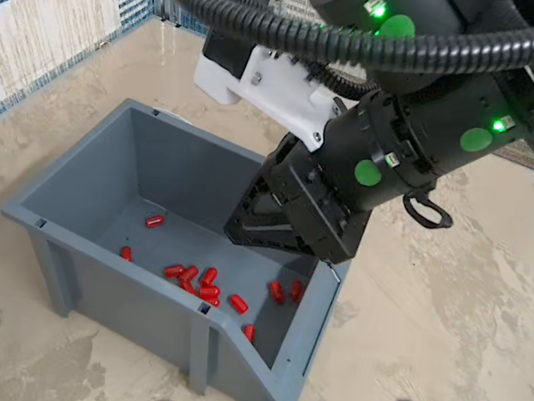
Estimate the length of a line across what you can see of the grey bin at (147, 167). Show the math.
Real span ≈ 25.0 cm
Opposite edges: (47, 169), (324, 329)
Span in pixels = √((324 − 47)² + (329 − 169)²) = 320 px
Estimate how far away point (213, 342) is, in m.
0.344
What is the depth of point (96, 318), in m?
0.422
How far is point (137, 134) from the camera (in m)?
0.483
